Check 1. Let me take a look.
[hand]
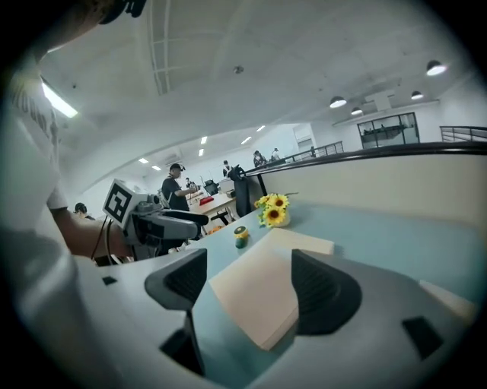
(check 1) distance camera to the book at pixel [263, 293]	21.9cm
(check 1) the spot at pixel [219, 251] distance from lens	53.6cm
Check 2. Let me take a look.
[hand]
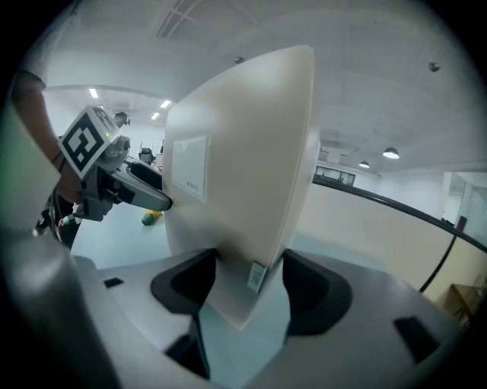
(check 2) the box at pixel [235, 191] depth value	9.5cm
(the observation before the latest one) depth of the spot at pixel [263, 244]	39.8cm
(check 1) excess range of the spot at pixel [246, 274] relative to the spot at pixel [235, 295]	6.0cm
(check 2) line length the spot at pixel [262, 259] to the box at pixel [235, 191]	6.2cm
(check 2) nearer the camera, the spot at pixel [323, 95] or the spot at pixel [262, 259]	The spot at pixel [262, 259]
